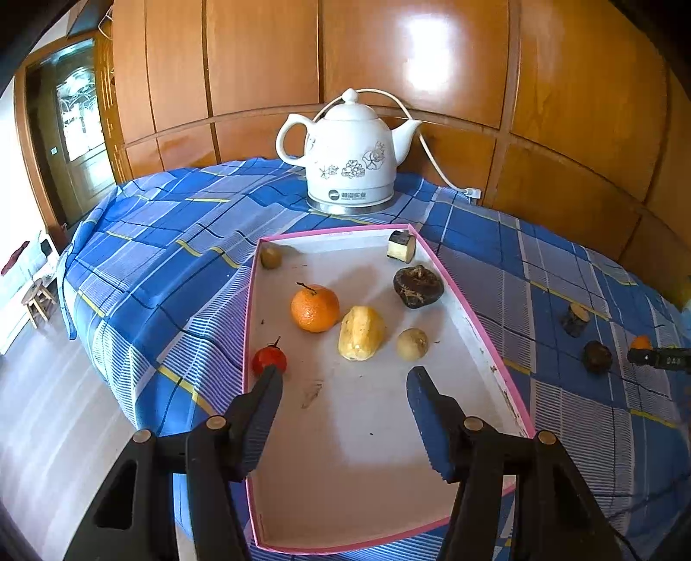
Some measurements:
The real-world distance between the spot at pixel x=247, y=332 and the spot at pixel x=325, y=160 is approximately 27.8 cm.
In camera coordinates, the spot at pixel x=422, y=396 has a depth of 9.3 cm.
The distance separating the spot at pixel x=422, y=396 and the spot at pixel x=198, y=246 is roughly 35.8 cm.
In this image, the depth of the spot at pixel x=247, y=332 is roughly 19.9 cm.
Looking through the camera, the spot at pixel x=221, y=280 is about 28.9 cm away.
The scene depth at the spot at pixel x=510, y=156 is 38.6 cm.
From the viewpoint, the spot at pixel x=198, y=246 is farther than the spot at pixel x=505, y=374 by approximately 16.3 cm.
The real-world distance between the spot at pixel x=221, y=280 and the spot at pixel x=505, y=374 is approximately 30.4 cm.
